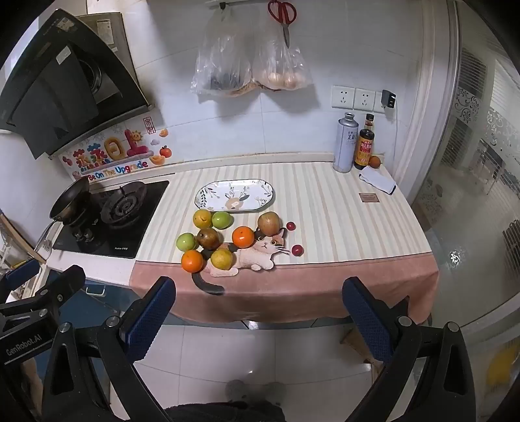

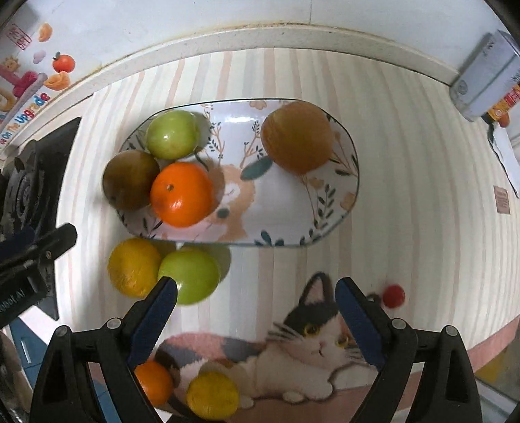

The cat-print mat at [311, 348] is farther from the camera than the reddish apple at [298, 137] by 2.6cm.
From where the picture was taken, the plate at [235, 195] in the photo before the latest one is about 72.2cm away.
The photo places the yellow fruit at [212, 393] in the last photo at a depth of 14.6cm.
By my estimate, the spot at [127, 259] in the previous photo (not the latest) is 58.0cm from the camera.
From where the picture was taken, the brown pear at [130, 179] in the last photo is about 17.0cm away.
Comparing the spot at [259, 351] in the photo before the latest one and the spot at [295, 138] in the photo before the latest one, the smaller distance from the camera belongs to the spot at [295, 138] in the photo before the latest one.
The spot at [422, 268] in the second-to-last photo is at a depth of 44.9cm.
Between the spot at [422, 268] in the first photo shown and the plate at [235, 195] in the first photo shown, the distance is 69.2cm.
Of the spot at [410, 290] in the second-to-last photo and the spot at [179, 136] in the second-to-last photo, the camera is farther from the spot at [179, 136] in the second-to-last photo.
